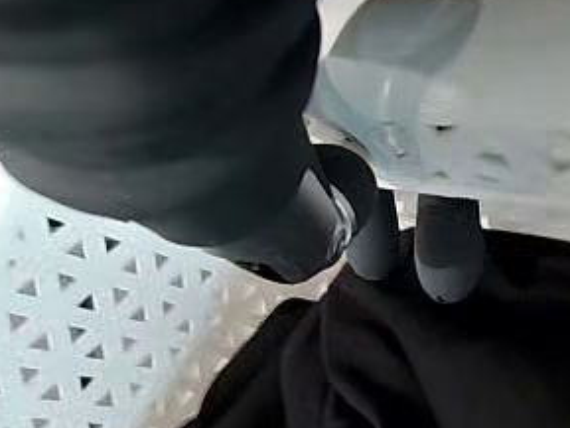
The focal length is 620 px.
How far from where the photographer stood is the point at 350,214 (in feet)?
0.355

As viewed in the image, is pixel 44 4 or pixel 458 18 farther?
pixel 458 18

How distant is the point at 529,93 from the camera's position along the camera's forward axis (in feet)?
0.257

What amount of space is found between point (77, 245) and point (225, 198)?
12.6 centimetres

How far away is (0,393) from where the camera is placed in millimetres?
190

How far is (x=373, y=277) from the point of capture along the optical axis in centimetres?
15.9

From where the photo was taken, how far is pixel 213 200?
75mm

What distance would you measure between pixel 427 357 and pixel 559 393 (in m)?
0.033

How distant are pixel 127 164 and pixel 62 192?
1.2cm

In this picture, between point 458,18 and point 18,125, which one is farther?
point 458,18

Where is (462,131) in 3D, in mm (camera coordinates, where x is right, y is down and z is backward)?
(27, -13, -91)

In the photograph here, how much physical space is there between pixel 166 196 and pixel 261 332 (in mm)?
145

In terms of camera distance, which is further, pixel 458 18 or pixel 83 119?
pixel 458 18

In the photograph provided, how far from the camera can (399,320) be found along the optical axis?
156 millimetres

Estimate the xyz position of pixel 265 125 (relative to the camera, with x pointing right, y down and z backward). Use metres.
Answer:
(-0.002, -0.010, -0.072)

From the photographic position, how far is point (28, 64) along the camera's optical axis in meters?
0.056

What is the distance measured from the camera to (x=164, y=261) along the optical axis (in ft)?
0.683

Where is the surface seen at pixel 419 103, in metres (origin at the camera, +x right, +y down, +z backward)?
(0.021, -0.017, -0.096)

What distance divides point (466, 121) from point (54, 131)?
0.054 metres

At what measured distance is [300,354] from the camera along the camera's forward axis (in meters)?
0.185
